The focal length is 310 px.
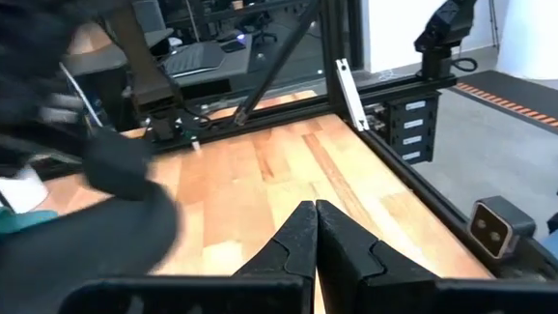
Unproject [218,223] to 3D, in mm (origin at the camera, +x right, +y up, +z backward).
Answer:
(-84, -93, -435)

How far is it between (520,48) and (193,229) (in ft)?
12.533

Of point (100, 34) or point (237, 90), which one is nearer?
point (237, 90)

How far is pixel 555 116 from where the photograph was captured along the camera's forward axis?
2333 mm

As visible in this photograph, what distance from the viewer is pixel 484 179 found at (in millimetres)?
1829

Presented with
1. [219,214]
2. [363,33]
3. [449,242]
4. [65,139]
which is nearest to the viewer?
[65,139]

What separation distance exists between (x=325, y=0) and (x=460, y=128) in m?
2.251

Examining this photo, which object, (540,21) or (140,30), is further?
(540,21)

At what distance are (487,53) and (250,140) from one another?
13.235 feet

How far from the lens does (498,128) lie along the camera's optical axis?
2302mm

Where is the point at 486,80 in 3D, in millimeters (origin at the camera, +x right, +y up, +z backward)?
(2152, 793, -3190)

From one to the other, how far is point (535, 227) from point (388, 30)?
3534 millimetres

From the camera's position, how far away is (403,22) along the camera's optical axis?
3336 millimetres

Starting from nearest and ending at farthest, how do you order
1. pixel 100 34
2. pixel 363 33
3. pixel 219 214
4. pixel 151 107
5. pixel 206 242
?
pixel 206 242, pixel 219 214, pixel 151 107, pixel 100 34, pixel 363 33

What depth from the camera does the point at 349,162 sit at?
1.688ft

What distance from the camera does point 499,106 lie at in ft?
8.580

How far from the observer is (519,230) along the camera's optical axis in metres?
0.271

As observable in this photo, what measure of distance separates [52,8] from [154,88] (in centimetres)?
43.4

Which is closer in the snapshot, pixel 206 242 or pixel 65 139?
pixel 65 139

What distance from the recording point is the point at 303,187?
0.475m

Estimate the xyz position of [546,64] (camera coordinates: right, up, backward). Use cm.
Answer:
(255.9, 88.6, -291.7)

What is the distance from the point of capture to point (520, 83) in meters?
2.970

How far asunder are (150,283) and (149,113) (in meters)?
0.642
